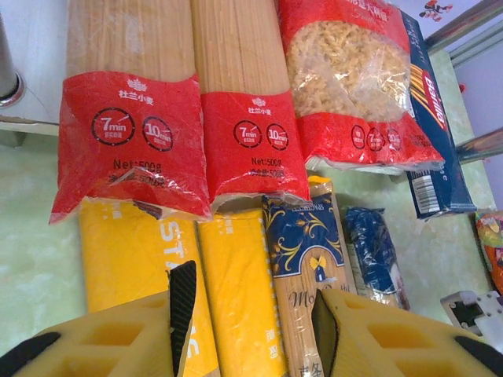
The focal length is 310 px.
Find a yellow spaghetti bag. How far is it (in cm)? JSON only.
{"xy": [244, 308], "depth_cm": 25.2}
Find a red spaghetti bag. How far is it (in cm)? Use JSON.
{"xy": [131, 144], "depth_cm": 16.1}
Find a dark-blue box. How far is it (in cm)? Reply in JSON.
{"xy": [441, 192], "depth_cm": 32.6}
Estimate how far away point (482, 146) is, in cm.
35.6
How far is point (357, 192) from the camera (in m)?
0.407
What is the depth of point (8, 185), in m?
0.211
